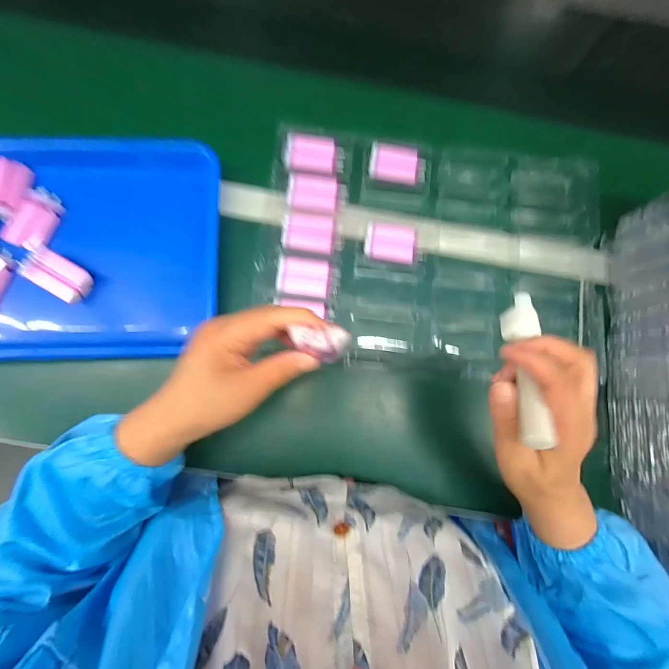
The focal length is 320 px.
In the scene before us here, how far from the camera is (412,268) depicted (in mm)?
389

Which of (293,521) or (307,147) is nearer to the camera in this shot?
(293,521)

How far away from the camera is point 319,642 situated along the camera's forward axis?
181 mm

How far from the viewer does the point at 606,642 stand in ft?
0.81

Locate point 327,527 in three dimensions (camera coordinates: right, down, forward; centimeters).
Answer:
(-0.6, 14.8, 24.4)

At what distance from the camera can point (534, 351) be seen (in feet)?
0.78

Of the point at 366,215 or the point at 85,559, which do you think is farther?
the point at 366,215

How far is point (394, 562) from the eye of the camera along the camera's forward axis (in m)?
0.23

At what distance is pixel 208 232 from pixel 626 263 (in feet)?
1.65

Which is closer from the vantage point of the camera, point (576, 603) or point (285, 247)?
point (576, 603)

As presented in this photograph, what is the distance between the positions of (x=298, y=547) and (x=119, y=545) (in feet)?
0.48

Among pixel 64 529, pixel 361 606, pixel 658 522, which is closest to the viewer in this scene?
pixel 361 606

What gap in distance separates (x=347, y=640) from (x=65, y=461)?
0.22 m

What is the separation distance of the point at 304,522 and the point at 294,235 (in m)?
0.29

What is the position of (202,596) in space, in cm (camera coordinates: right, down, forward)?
(-7.3, 14.4, 17.5)

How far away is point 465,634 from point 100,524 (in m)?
0.26

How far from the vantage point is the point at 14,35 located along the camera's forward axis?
4.522 ft

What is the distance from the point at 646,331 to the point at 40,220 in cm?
69.4

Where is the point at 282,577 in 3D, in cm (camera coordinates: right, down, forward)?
(-3.4, 16.0, 21.0)

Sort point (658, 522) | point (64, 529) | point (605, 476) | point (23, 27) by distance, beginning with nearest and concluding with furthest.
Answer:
point (64, 529), point (658, 522), point (605, 476), point (23, 27)

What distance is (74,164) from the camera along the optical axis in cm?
39.3

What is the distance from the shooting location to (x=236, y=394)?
0.740ft

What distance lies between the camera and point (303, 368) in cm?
24.6
